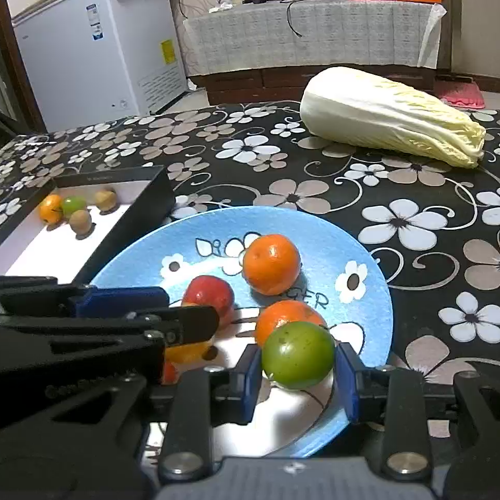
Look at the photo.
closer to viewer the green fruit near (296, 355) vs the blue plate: the green fruit
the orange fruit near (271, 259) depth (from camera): 24.0 cm
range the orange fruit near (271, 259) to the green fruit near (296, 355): 10.9 cm
